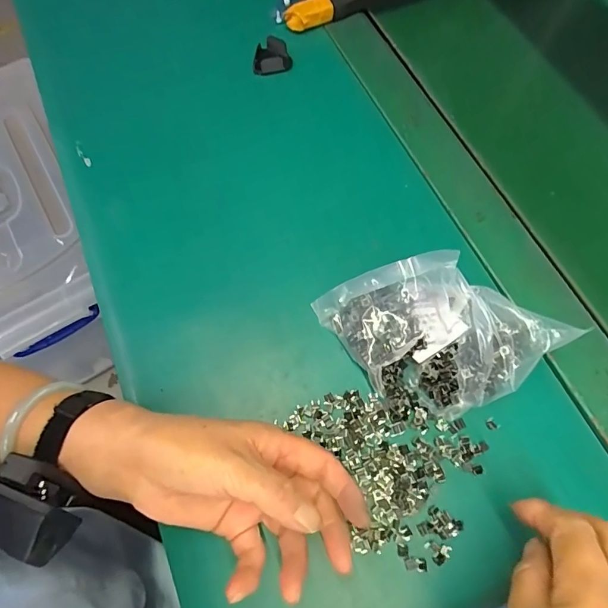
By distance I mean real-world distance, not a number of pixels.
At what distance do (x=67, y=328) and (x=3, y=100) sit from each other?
530 millimetres

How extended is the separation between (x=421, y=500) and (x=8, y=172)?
3.109ft

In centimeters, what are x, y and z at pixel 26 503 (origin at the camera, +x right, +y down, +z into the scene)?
(-14.8, 10.6, 22.7)

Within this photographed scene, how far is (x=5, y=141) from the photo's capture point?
2.820 ft

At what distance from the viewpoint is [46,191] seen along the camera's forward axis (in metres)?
0.823

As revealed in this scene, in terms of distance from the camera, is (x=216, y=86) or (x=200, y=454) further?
(x=216, y=86)

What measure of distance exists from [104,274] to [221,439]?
1030 millimetres

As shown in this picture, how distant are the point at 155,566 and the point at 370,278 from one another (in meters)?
0.311

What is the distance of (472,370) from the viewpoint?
295 mm

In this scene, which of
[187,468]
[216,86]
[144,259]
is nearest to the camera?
[187,468]

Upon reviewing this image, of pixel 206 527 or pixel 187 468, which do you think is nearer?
pixel 187 468

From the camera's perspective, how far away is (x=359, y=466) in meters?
0.293

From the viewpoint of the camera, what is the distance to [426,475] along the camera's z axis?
0.291 m

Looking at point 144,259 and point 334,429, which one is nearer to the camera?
point 334,429

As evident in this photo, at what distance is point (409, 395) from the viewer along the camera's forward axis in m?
0.310

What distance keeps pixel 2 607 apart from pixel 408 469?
0.236 metres

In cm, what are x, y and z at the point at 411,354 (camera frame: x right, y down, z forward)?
(7.9, 3.7, 31.1)

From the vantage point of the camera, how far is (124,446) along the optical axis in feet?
0.778

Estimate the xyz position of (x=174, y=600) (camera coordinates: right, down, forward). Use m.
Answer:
(-0.108, 0.246, 0.353)

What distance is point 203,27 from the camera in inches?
27.92

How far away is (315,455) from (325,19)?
0.446m

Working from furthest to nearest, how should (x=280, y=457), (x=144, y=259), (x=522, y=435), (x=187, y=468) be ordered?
(x=144, y=259) → (x=522, y=435) → (x=280, y=457) → (x=187, y=468)

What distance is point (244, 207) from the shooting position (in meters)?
0.754
